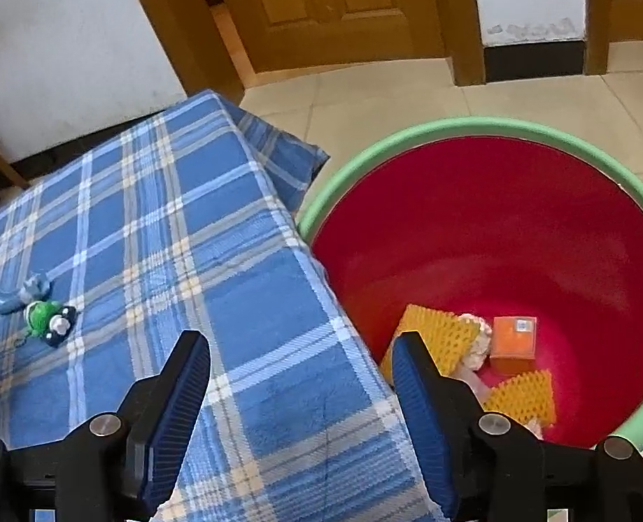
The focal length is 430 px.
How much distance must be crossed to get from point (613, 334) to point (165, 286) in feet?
1.05

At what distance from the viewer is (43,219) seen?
13.50 inches

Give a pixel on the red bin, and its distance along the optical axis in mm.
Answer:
(490,227), 334 mm

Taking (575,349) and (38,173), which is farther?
(38,173)

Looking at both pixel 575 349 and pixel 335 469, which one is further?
pixel 575 349

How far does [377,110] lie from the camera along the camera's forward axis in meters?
1.27

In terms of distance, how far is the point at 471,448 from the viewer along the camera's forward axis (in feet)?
0.25

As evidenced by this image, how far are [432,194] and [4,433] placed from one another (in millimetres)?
340

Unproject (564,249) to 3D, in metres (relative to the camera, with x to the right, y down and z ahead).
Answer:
(0.196, -0.006, 0.309)

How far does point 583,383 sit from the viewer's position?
1.119 ft

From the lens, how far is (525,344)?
37.5 centimetres

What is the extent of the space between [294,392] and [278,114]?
1.35 metres

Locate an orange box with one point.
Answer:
[513, 342]

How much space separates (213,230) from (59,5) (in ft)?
4.65

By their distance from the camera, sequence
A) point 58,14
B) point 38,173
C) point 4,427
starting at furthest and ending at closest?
point 38,173, point 58,14, point 4,427

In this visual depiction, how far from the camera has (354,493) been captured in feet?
0.48

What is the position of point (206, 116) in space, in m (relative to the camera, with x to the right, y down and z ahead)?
(-0.106, -0.133, 0.373)

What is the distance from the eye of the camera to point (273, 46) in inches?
59.98

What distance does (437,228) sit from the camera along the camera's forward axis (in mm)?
338
